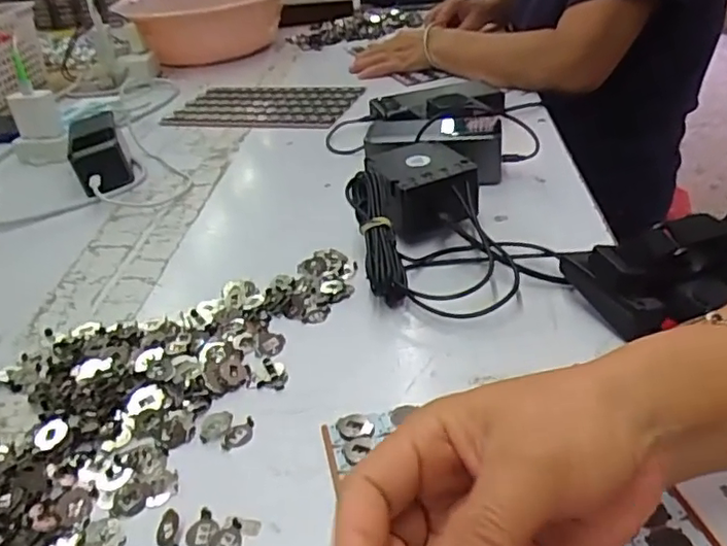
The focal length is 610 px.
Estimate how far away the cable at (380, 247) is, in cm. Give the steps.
Endpoints: (357, 172), (395, 306)
Real span ≈ 10.4 cm
Span in the image = sqrt((395 - 357)^2 + (306 - 172)^2) = 139 px
Distance = focal length * real span / span in the image = 610 * 10.4 / 139 = 45.6 cm
